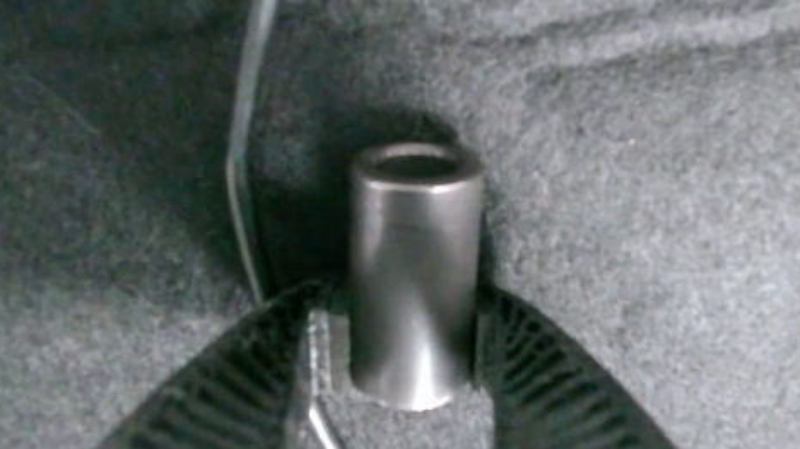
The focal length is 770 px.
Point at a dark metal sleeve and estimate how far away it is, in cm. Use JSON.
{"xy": [412, 263], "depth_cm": 11.9}
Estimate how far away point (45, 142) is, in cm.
14.7
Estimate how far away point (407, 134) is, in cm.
14.5
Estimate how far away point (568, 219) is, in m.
0.151
